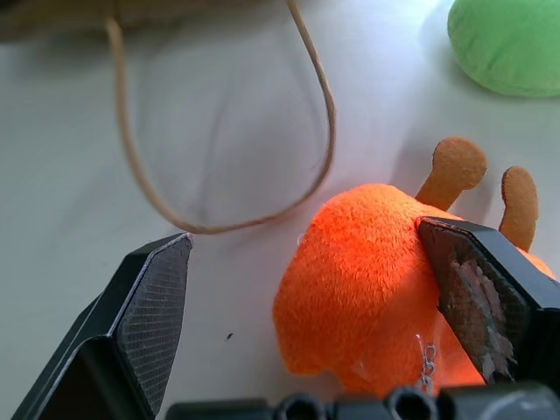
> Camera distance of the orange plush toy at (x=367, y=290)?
90 mm
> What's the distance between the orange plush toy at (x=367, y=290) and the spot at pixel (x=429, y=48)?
146 mm
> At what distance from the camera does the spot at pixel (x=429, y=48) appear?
175 mm
